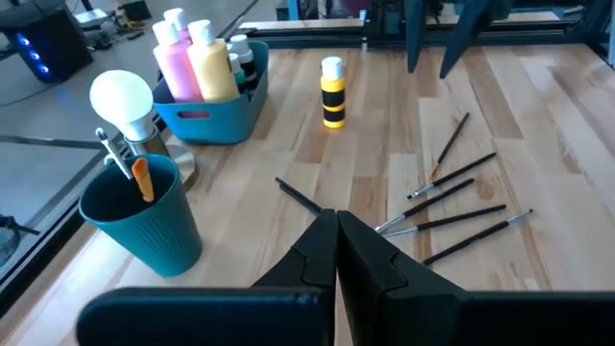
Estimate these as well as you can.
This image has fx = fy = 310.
Prompt: Which would the camera see as farther away: the grey-blue bin near (216, 121) or the spot at pixel (84, 103)?
Response: the spot at pixel (84, 103)

Prompt: the depth at the yellow bottle near (332, 91)? Roughly is fine.
Response: 43 centimetres

Prompt: Is the spot at pixel (73, 37) in excess of 500 centimetres from the lens? Reply YES or NO.
Response: NO

Prompt: From where this photo was taken, how far away is the spot at pixel (47, 17)? Roughly is fine.
Response: 271 centimetres

Prompt: How far does the camera sit from the spot at pixel (242, 98)? Roughly is fine.
Response: 42 centimetres

Prompt: From this vantage point, how far off is the spot at pixel (266, 86)? Roughly is fine.
Response: 55 centimetres

Prompt: What depth would a depth sensor at the camera report for the spot at pixel (130, 30)? Roughly is fine.
Response: 363 centimetres

Prompt: the depth at the spot at pixel (594, 123)? Roughly is fine.
Response: 42 centimetres

